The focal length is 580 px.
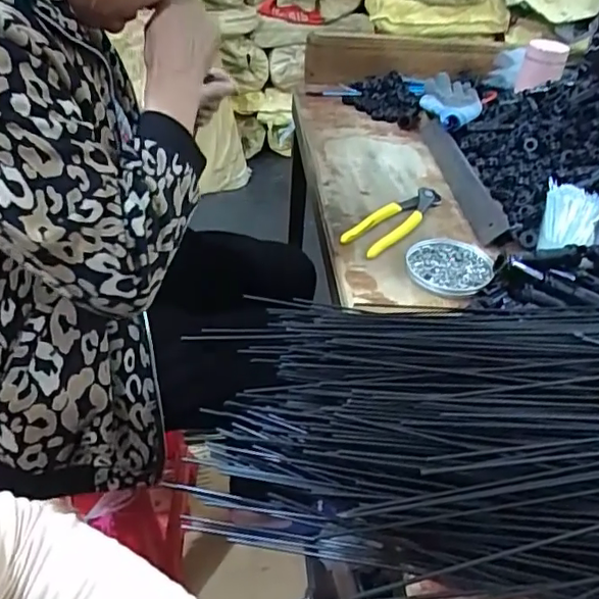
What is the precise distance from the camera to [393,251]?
0.636 metres

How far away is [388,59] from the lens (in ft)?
3.255

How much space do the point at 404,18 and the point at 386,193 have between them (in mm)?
1323

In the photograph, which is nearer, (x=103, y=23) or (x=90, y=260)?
(x=90, y=260)

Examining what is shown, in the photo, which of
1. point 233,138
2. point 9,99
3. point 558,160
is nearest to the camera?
point 9,99

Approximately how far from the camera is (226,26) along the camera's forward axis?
205.0cm

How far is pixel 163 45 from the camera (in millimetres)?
628

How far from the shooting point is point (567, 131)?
30.12 inches

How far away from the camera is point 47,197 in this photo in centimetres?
47.2

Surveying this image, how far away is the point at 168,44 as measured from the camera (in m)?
0.627

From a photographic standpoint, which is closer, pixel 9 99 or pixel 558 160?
pixel 9 99

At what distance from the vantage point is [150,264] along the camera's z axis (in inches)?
20.69

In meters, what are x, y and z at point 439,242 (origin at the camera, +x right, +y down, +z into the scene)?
(0.154, -0.063, 0.641)

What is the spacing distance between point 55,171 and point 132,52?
1.542 meters

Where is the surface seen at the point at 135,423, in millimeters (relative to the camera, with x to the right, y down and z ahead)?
(-184, 139, 659)

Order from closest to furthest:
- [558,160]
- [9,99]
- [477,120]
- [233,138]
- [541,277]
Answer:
[9,99] → [541,277] → [558,160] → [477,120] → [233,138]

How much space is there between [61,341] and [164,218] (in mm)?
187

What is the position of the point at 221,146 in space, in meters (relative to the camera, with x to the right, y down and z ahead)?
(-0.270, -0.533, 2.010)

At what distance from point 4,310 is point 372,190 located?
448 mm

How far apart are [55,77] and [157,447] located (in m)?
0.416

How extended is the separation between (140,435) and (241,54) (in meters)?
1.795

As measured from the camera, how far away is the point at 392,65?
1.004 m

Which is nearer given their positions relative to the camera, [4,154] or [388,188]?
[4,154]
